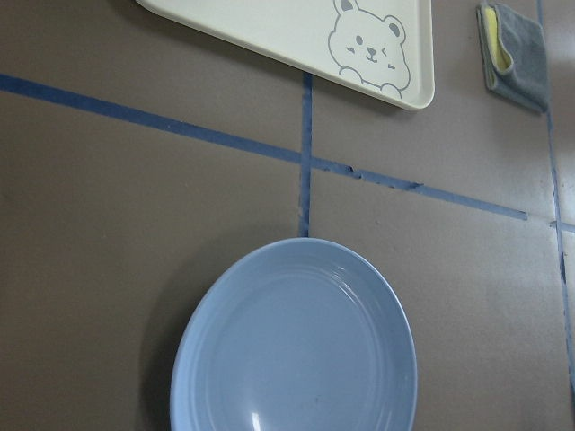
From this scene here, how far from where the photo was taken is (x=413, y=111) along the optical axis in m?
0.425

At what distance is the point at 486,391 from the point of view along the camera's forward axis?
0.386m

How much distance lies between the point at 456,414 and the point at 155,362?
264 millimetres

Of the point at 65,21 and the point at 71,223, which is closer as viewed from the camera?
the point at 71,223

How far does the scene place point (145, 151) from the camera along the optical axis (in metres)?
0.288

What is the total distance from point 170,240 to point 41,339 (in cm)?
9.3

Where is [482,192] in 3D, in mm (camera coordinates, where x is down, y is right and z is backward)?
(-27, 208, -449)

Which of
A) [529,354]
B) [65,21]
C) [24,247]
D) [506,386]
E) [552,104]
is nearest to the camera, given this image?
[24,247]

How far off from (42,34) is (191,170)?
0.128 metres

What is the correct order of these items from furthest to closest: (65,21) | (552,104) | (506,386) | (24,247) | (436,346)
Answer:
(552,104) > (506,386) > (436,346) > (65,21) > (24,247)

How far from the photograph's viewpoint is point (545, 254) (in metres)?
0.478

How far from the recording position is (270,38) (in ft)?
1.167

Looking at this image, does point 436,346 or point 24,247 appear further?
point 436,346

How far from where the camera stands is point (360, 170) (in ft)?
1.233

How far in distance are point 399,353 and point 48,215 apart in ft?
0.893

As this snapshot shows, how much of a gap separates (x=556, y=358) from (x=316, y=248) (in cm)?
32.5

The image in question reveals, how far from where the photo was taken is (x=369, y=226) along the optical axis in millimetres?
367

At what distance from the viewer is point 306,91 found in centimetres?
36.5

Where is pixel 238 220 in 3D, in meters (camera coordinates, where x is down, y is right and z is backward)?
(0.002, -0.037, -0.311)

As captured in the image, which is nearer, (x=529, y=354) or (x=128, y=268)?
(x=128, y=268)

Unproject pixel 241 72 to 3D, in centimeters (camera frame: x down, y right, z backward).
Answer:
(-11.8, -3.8, -33.7)

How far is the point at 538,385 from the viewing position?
421mm

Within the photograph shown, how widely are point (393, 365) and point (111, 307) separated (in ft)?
0.710
